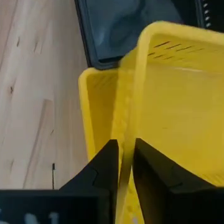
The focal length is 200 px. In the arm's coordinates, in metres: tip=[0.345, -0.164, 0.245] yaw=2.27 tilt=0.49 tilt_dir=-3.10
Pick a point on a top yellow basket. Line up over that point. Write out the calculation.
Top yellow basket: pixel (202, 112)
Spot straight below the gripper: (67, 126)
Error right in the image ≈ 0.093 m
Error up in the image ≈ 0.020 m
Image right, in the arm's axes = (cos(yaw), sin(yaw)) = (cos(2.27), sin(2.27)) = (-0.644, 0.765)
Image up, in the arm's axes = (-sin(yaw), cos(yaw)) = (-0.765, -0.644)
Move = error right × image right + error up × image up = 0.093 × (-0.644, 0.765) + 0.020 × (-0.765, -0.644) = (-0.075, 0.058) m
New position = tip + move = (0.345, -0.164) + (-0.075, 0.058) = (0.270, -0.106) m
Length of the move = √((-0.075)² + 0.058²) = 0.095 m
Lined up already (within 0.02 m)? 0.095 ≥ 0.02, so no
